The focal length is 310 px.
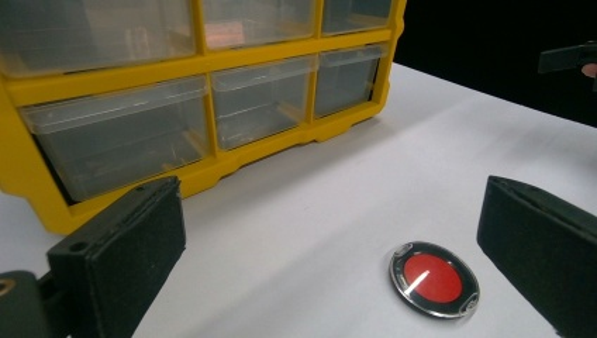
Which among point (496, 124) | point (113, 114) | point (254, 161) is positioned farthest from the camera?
point (496, 124)

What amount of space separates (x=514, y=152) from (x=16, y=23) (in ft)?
1.593

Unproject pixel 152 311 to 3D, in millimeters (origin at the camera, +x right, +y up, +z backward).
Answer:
(-95, -92, -197)

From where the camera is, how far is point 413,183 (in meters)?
0.324

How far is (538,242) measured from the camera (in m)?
0.071

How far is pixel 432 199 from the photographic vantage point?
30.4 centimetres

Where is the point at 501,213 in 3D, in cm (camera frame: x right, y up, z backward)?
(5.4, -1.2, -8.1)

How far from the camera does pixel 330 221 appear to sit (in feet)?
0.894

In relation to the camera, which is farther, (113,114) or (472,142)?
(472,142)

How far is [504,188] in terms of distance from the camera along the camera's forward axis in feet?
0.264

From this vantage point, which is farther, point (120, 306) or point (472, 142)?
point (472, 142)

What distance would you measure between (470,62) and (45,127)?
0.999m

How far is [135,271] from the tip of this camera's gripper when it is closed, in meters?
0.067

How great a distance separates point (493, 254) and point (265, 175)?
25.3cm

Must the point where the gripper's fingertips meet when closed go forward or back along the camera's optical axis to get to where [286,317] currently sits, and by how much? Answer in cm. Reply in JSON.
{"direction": "forward", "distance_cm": 8.7}

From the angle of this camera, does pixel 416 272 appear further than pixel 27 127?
Yes

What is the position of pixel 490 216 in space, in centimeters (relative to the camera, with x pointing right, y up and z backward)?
(5.4, -1.3, -8.5)

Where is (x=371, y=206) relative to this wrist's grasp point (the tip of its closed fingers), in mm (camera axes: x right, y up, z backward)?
(59, -28, -178)

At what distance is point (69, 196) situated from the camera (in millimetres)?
230

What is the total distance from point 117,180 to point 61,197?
4.2 centimetres

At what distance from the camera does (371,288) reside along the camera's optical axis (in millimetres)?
221

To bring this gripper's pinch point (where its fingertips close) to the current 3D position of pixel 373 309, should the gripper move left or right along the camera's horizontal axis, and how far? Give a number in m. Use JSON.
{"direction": "right", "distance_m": 0.042}

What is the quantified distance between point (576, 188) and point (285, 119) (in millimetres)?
329

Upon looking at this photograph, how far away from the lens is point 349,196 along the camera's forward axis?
0.988ft

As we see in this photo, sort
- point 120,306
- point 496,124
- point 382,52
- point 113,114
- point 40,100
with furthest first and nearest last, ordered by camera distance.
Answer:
1. point 496,124
2. point 382,52
3. point 113,114
4. point 40,100
5. point 120,306

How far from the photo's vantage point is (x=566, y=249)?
0.210ft

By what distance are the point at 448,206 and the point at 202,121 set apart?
246 millimetres
